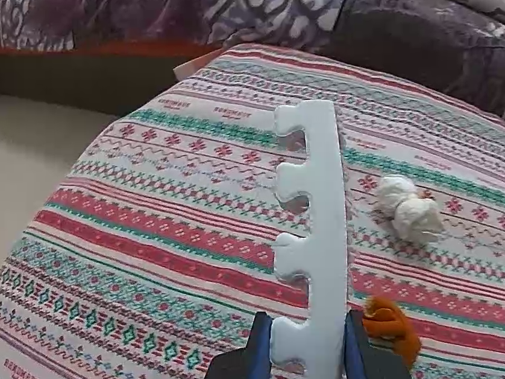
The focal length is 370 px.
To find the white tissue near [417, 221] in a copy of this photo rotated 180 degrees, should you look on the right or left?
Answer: left
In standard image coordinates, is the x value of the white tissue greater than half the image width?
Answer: yes
